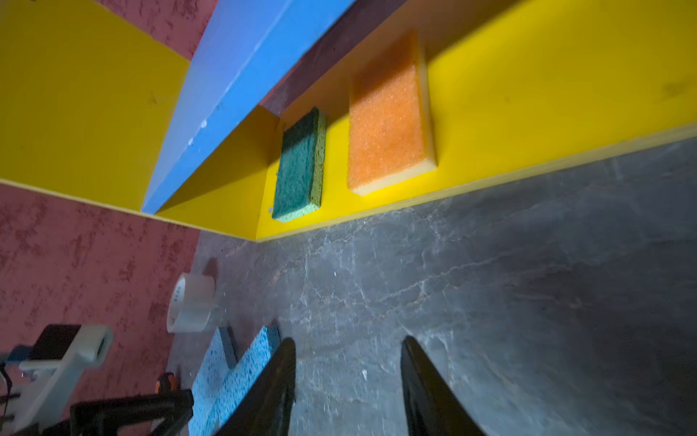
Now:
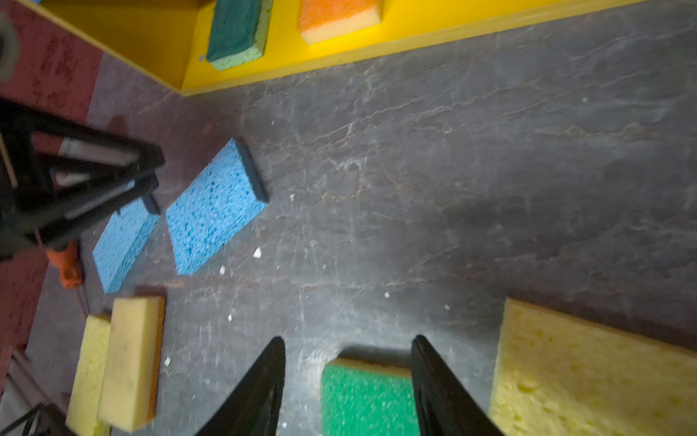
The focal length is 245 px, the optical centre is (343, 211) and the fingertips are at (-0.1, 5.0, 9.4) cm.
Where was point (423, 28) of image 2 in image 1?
[492, 171]
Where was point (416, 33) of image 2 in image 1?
[484, 177]
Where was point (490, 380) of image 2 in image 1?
out of view
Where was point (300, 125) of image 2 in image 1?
[363, 279]
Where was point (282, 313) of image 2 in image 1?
out of view
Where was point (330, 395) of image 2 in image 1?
out of view
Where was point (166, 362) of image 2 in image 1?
out of view
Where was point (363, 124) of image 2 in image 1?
[439, 283]
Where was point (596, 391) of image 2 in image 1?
out of view
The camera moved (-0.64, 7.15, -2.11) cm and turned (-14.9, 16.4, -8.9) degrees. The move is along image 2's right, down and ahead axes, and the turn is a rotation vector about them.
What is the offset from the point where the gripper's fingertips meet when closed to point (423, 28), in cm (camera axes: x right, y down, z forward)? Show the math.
Same point in image 1: (492, 171)
Lens distortion: small, but non-square pixels can throw off triangulation
Depth by eye ≈ 17.6 cm
Right of the camera ≈ 5.8 cm
Down from the camera ≈ -12.4 cm
From the fingertips = (right, down, depth) − fingertips = (5.8, -12.4, 17.6) − (-0.1, 5.0, 9.4) = (5.9, -17.4, 8.2) cm
Would closing now pinch that exact spot? no
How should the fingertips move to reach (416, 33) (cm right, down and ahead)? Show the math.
Same point in image 1: (484, 177)
Lens distortion: small, but non-square pixels can throw off triangulation
Depth by eye ≈ 17.8 cm
Right of the camera ≈ 5.3 cm
Down from the camera ≈ -12.2 cm
From the fingertips = (right, down, depth) − fingertips = (5.3, -12.2, 17.8) − (-0.1, 5.0, 9.4) = (5.4, -17.2, 8.4) cm
Would closing now pinch that exact spot? no
